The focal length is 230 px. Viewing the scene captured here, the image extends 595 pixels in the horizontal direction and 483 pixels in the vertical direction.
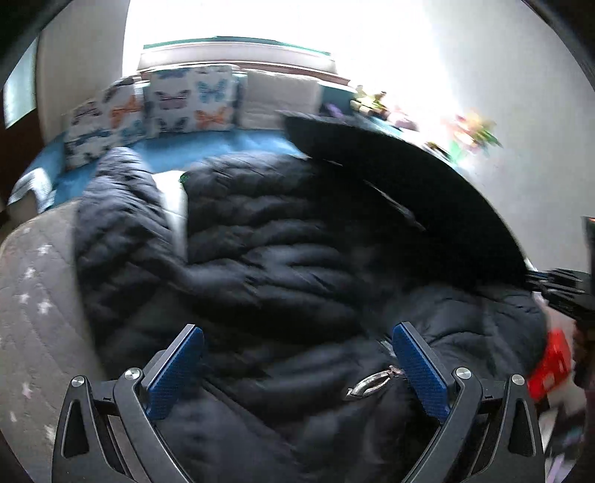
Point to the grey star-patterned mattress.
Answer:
(34,297)

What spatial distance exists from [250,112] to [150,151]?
821mm

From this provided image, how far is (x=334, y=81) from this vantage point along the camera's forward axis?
65.43 inches

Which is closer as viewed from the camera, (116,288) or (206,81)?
(116,288)

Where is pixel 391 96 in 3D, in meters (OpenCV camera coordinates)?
(0.858, -1.437, 1.598)

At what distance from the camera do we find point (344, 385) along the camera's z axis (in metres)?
0.141

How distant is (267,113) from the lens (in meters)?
1.548

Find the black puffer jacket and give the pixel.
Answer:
(260,260)

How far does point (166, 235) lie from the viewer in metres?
0.203

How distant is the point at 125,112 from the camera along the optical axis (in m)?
1.107

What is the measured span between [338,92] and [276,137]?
86.0 cm

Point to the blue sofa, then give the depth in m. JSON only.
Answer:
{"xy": [223, 143], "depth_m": 1.266}

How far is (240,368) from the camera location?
143 mm

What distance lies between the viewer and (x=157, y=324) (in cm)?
15.7

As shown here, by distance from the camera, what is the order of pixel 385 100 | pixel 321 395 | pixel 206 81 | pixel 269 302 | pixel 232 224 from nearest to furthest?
1. pixel 321 395
2. pixel 269 302
3. pixel 232 224
4. pixel 206 81
5. pixel 385 100

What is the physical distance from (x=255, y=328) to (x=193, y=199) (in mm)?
177

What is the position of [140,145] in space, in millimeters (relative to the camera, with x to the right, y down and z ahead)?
(-1036, -738, 1152)

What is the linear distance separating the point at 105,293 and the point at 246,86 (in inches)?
72.83

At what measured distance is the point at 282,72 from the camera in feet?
4.690

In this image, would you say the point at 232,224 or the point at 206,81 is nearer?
the point at 232,224
